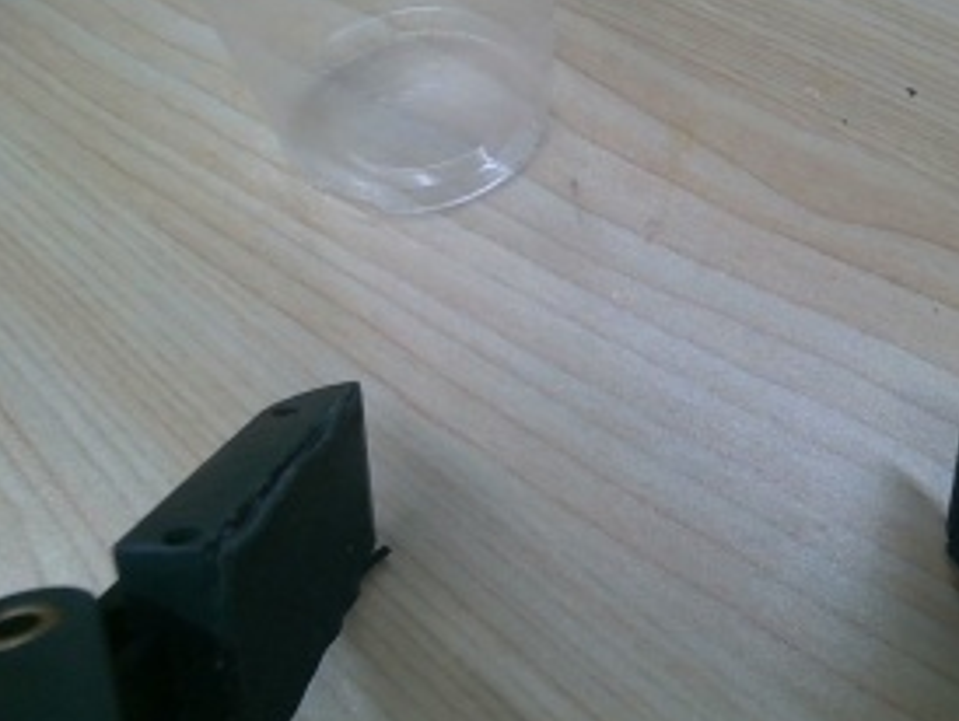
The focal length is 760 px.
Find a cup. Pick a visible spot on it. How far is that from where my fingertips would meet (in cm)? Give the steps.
Where the fingertips would meet: at (653, 425), depth ≈ 11.2 cm
Cup: at (386, 40), depth ≈ 10.3 cm
Ahead = object depth − fingertip depth = 10.3 − 11.2 = -0.9 cm
Right of the fingertips ≈ -3.7 cm
Down from the fingertips ≈ -5.3 cm
Straight-line distance = √(ahead² + right² + down²) = √((-0.9)² + (-3.7)² + (-5.3)²) = 6.5 cm
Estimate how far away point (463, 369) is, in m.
0.12
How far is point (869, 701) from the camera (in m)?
0.09
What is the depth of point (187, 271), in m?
0.12
